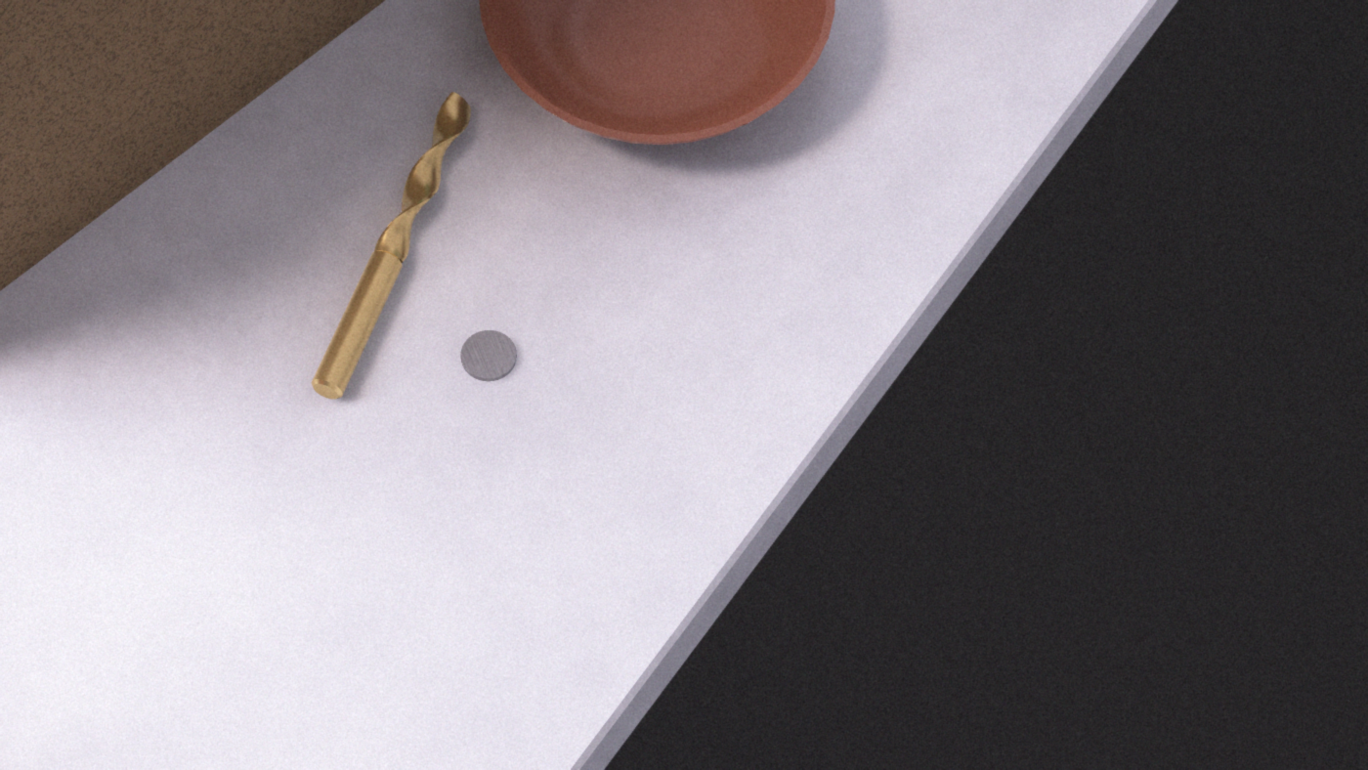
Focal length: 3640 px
the spot at (788, 85) vs the spot at (1296, 611), which is further away
(1) the spot at (1296, 611) (2) the spot at (788, 85)
1
What's the distance from my viewpoint to the spot at (746, 296)?
(1) 6.31 meters (2) 2.09 meters (3) 1.20 meters (4) 3.63 meters
3
Checking: how far is the coin at (489, 356) from my camera right now?
(1) 0.61 meters (2) 1.19 meters
2
Find the distance between the spot at (264, 78) and the camera.
(1) 1.23 meters (2) 1.88 meters (3) 0.81 meters (4) 0.53 meters
1
What distance is the spot at (601, 136) from the camera at?
(1) 2.50 meters (2) 5.16 meters (3) 1.21 meters (4) 10.69 meters
3
For this image, determine the depth of the spot at (588, 207).
(1) 2.67 meters (2) 1.22 meters (3) 5.86 meters (4) 12.84 meters
2
Checking: how far is the spot at (673, 16) from my camera right now?
(1) 0.86 meters (2) 1.25 meters (3) 0.59 meters
2
